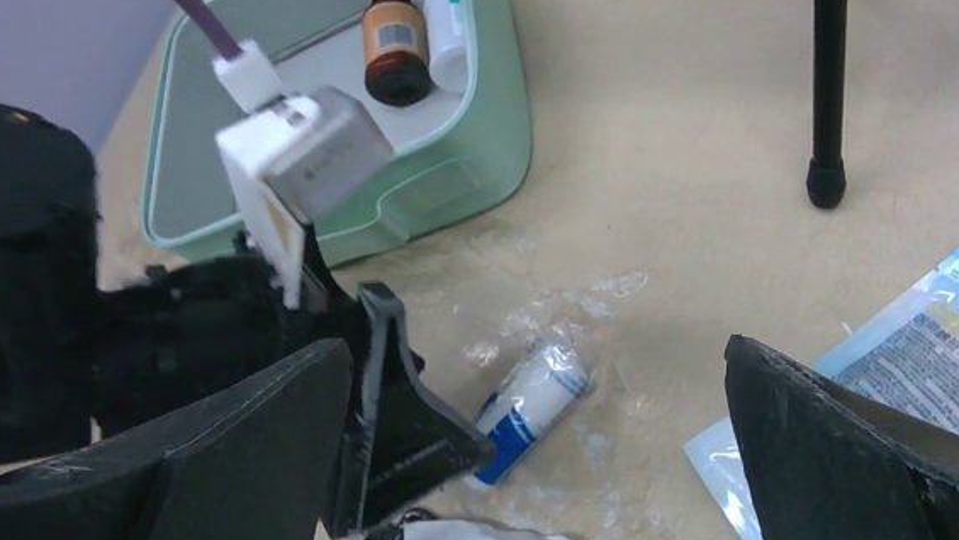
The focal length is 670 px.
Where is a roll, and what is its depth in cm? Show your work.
Position in the image: (527, 399)
Endpoints: (499, 390), (545, 434)
Size in the image = √((545 − 499)² + (434 − 390)²) = 64 px
Real size ≈ 3.2 cm
Depth = focal length × real size / size in the image = 670 × 3.2 / 64 = 33.5 cm
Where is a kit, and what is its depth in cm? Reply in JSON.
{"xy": [476, 187], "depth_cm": 40.1}
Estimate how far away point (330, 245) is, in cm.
40.6
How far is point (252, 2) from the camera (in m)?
0.510
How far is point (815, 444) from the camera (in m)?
0.100
